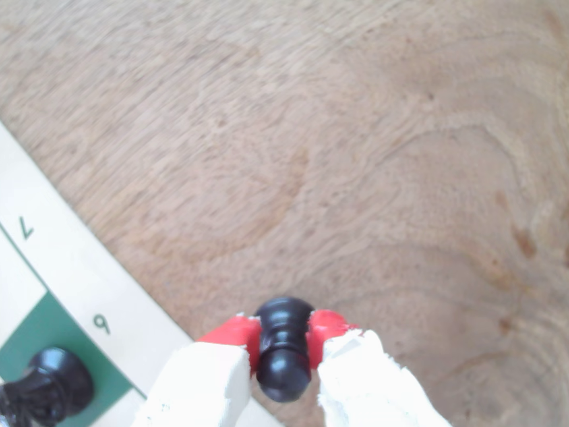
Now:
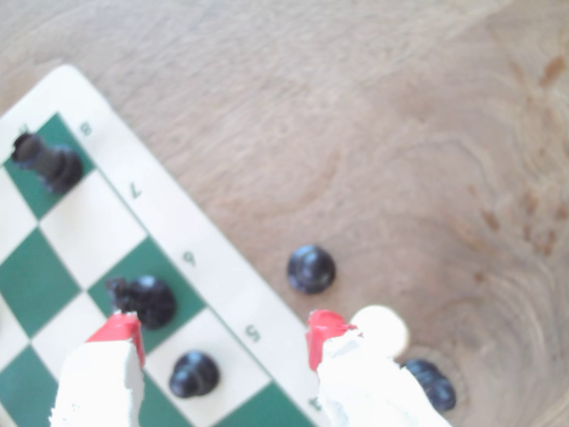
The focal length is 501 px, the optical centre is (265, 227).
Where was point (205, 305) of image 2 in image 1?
[129, 385]
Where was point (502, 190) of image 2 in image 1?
[542, 197]
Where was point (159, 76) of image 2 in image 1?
[48, 58]
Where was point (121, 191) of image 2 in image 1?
[10, 229]
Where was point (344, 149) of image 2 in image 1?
[314, 147]
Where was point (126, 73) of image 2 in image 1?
[8, 60]
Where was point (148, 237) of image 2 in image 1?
[48, 293]
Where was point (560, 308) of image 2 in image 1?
out of view
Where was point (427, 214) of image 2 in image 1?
[438, 241]
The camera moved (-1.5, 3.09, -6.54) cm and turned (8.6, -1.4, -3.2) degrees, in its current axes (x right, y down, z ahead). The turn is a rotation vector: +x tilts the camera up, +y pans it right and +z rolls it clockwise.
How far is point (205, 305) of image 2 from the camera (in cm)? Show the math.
In image 1: (129, 385)
Lens distortion: too large to triangulate
Depth ≈ 19.0 cm
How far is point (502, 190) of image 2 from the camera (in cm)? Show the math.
In image 1: (542, 197)
Lens distortion: too large to triangulate
Depth ≈ 19.3 cm
